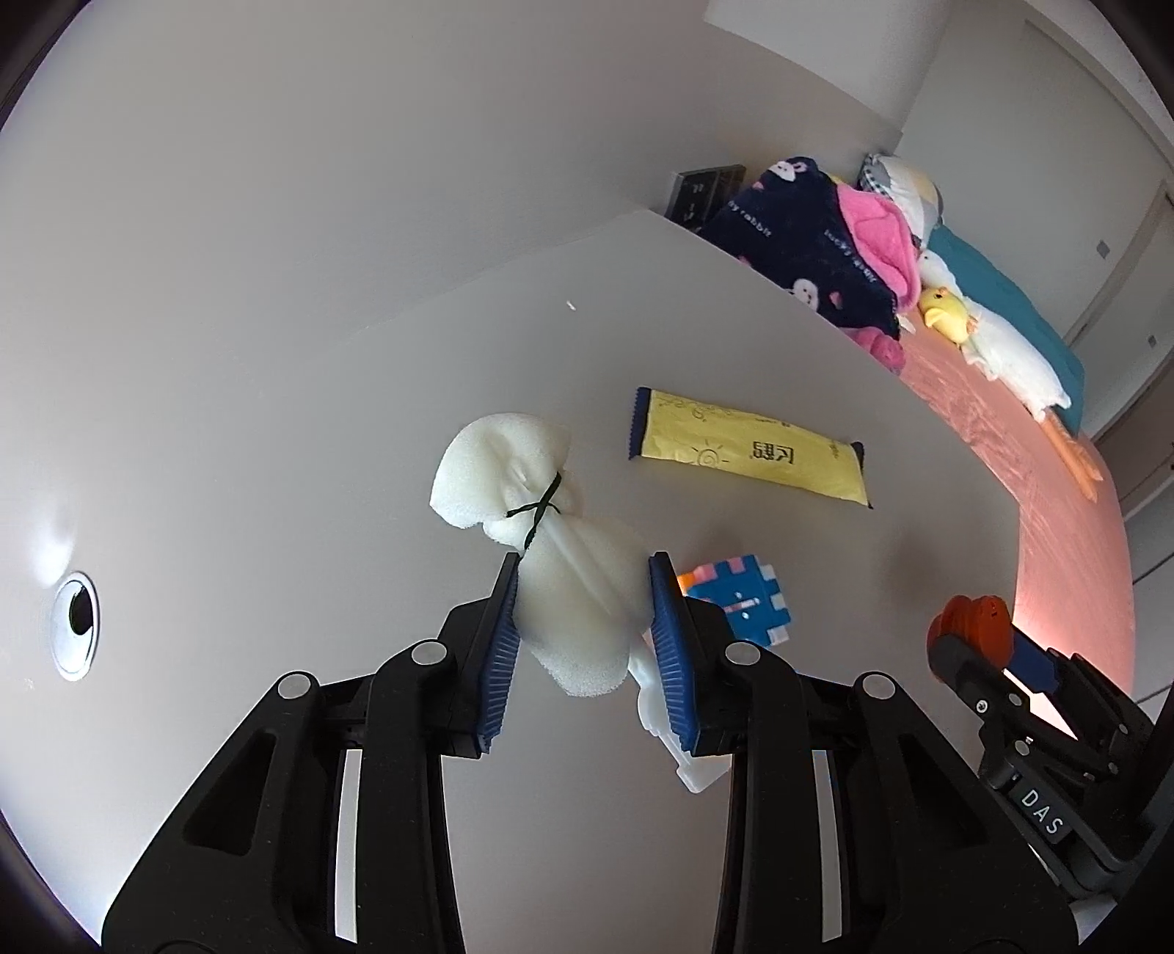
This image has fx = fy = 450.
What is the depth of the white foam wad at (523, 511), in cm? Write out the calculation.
Real size ≈ 7.0 cm
Edge pixels: (462, 429), (630, 655)
Apparent size = √((630 − 462)² + (655 − 429)²) = 282 px
Depth = focal length × real size ÷ apparent size = 450 × 7.0 ÷ 282 = 11.2 cm
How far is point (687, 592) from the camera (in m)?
0.162
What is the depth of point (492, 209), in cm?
26.8
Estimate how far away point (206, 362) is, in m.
0.168
